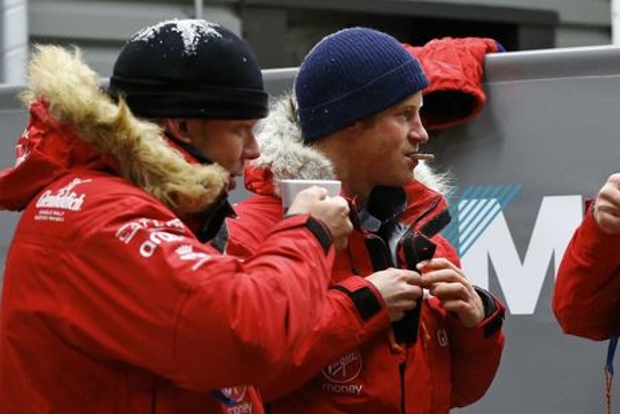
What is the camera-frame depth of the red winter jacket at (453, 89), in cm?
946.1
